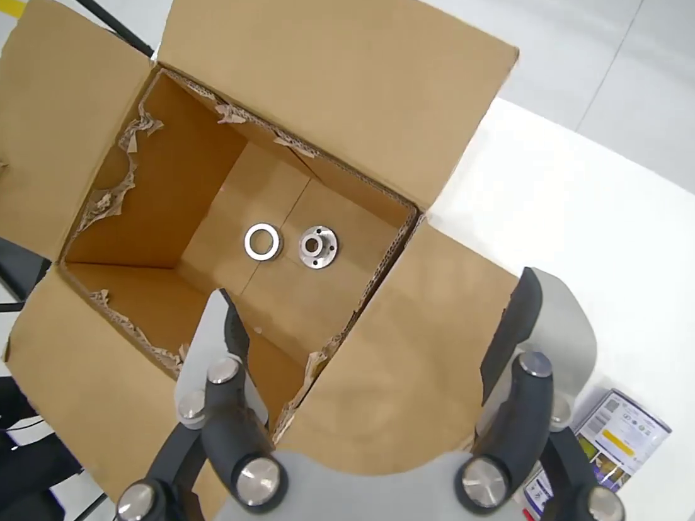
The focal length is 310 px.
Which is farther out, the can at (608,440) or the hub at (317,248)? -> the hub
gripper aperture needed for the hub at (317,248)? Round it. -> 5 centimeters
